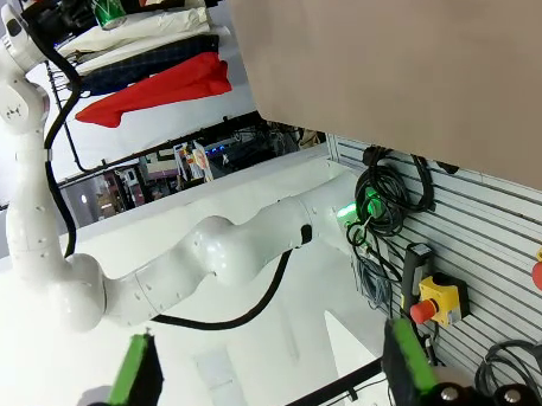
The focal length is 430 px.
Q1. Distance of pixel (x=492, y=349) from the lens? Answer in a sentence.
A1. From the lens, pixel (x=492, y=349) is about 0.67 m away.

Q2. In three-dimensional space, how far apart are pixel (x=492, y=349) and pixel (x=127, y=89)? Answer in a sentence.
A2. In the real scene, pixel (x=492, y=349) and pixel (x=127, y=89) are separated by 1.79 m, point to point.

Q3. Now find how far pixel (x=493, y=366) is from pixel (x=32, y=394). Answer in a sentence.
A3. The estimated distance from pixel (x=493, y=366) to pixel (x=32, y=394) is 2.10 m.

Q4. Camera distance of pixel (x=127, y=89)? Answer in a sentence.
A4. Pixel (x=127, y=89) is at a depth of 1.86 m.

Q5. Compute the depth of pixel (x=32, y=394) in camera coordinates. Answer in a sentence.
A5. From where the picture was taken, pixel (x=32, y=394) is about 1.80 m away.

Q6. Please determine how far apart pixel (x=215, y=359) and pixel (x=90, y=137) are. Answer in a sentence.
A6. Going straight from pixel (x=215, y=359) to pixel (x=90, y=137) covers 1.58 m.

